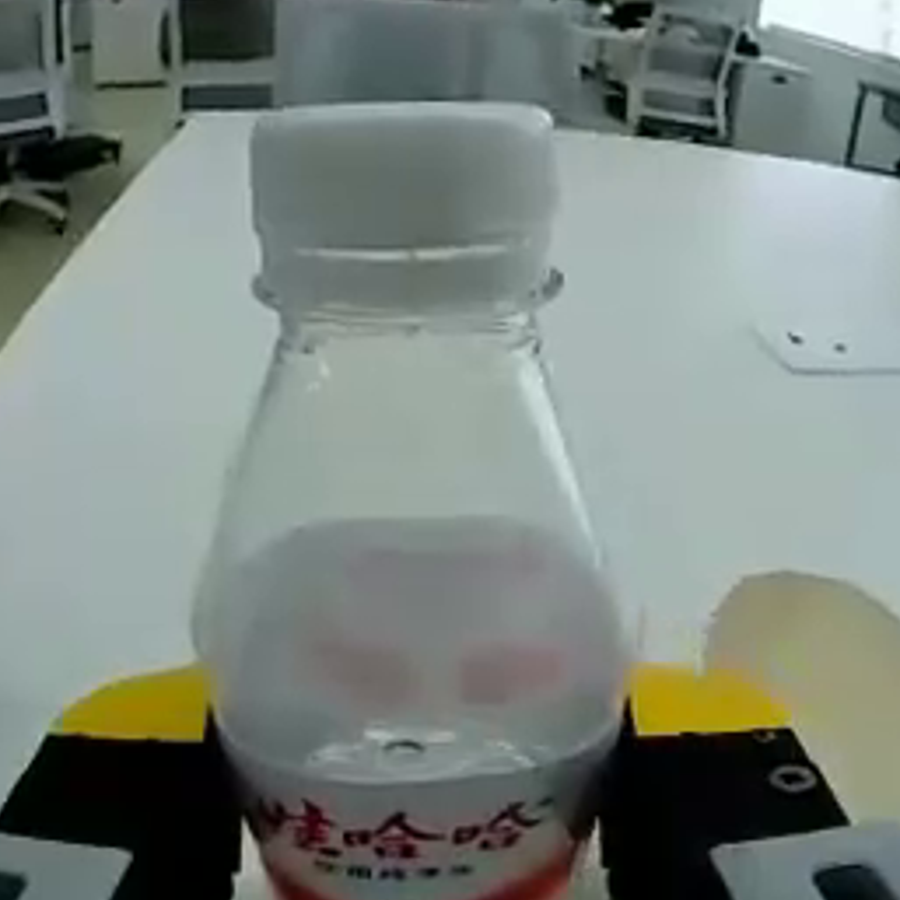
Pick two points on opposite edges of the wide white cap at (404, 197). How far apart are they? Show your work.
True size ~ 1.8 cm
Edges: (404, 106), (404, 309)
Size in pixels = 309 - 106 = 203 px
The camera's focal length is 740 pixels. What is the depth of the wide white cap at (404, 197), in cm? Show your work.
Distance from the camera = focal length * true size / size in pixels = 740 * 1.8 / 203 = 6.6 cm
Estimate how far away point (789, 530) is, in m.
0.279
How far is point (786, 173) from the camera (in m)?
0.879
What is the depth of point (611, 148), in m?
0.854
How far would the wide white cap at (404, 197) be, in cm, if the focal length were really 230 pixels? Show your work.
Distance from the camera = focal length * true size / size in pixels = 230 * 1.8 / 203 = 2.0 cm
